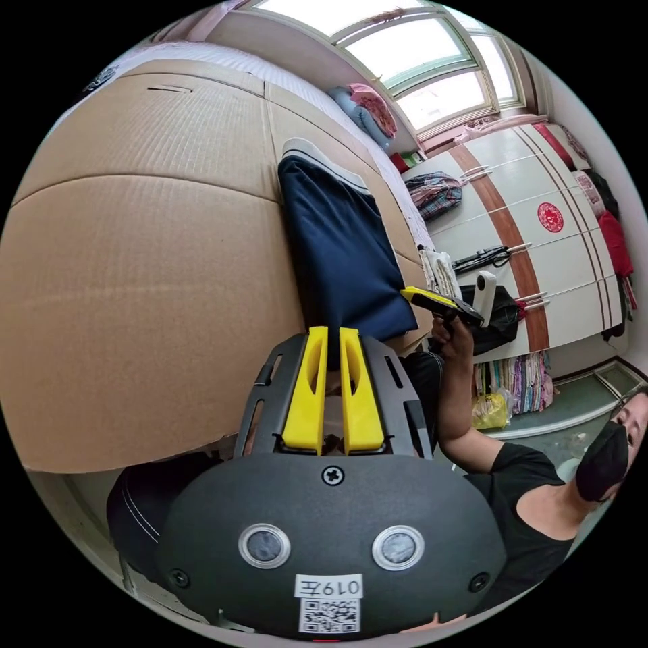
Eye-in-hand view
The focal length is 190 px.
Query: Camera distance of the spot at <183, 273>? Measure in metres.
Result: 0.179 metres
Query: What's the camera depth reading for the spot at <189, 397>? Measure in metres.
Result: 0.162 metres
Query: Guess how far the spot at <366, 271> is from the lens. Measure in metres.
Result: 0.393 metres
